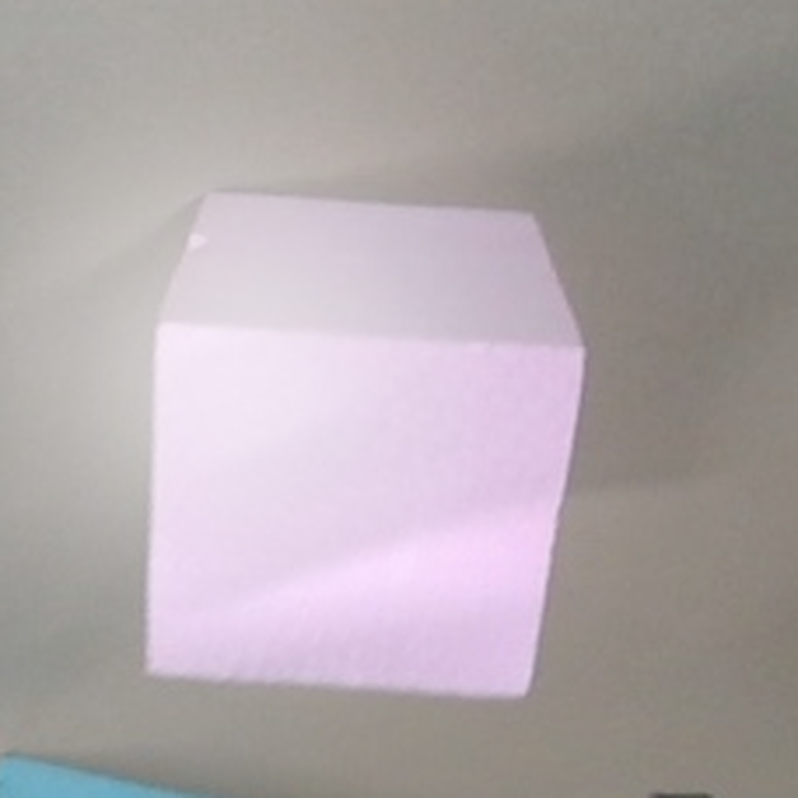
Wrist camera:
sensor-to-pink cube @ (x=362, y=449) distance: 20 centimeters.
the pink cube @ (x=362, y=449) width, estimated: 6 centimeters.
